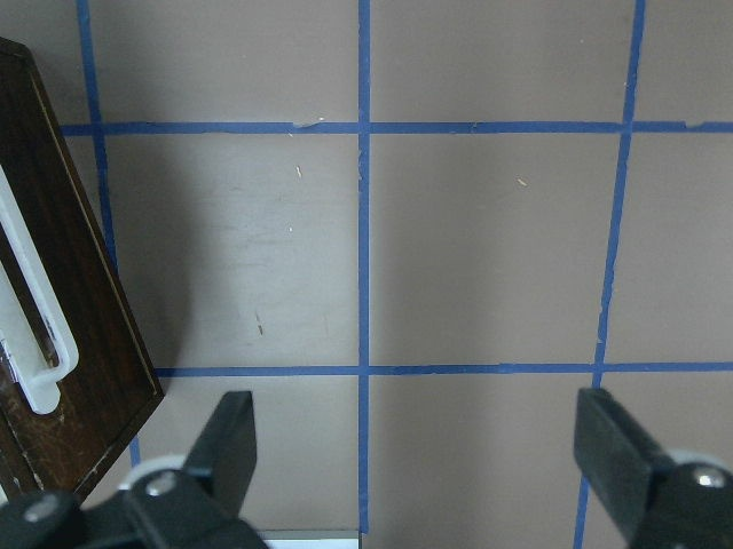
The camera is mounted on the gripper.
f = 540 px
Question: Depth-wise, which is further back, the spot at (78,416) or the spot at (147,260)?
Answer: the spot at (147,260)

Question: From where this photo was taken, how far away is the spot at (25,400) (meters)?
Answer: 0.35 m

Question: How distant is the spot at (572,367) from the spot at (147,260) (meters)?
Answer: 0.43 m

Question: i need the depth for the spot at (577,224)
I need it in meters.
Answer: 0.50 m

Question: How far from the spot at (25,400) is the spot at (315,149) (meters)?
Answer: 0.29 m

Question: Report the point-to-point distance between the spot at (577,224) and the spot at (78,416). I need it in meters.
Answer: 0.45 m

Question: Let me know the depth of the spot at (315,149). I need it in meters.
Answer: 0.48 m

